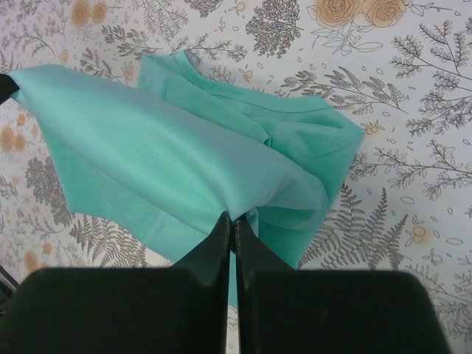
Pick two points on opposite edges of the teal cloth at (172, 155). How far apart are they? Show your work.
Physical size ≈ 25.9 cm
Edge pixels: (24, 106), (329, 207)
Size in pixels = √((329 - 24)² + (207 - 106)²) = 321 px
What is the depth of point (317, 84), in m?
0.268
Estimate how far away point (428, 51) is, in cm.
22.8
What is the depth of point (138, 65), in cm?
36.4
